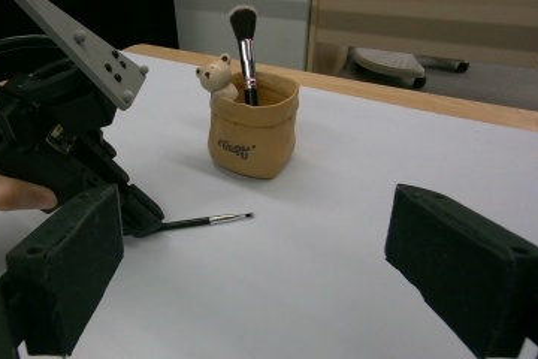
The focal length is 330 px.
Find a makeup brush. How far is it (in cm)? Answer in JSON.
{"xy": [239, 26], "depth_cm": 29.7}
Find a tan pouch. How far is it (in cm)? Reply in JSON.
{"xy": [253, 136], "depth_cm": 27.4}
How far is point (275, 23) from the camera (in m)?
1.46
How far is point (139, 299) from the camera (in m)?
0.22
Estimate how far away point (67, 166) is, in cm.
19.5
